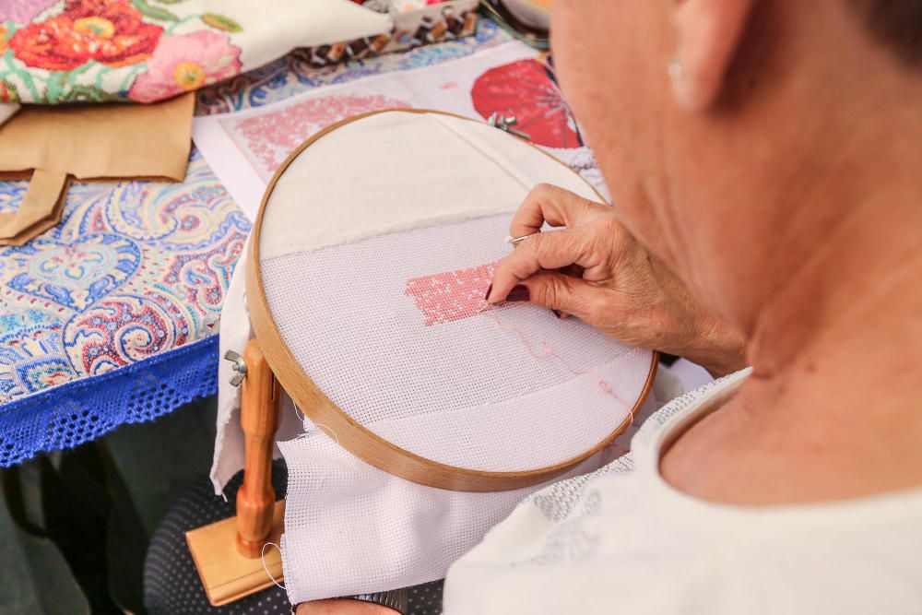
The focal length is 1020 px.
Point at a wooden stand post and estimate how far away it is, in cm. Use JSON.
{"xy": [254, 500], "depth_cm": 60.8}
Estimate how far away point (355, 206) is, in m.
0.606
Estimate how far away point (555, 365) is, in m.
0.561
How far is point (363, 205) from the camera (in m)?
0.609
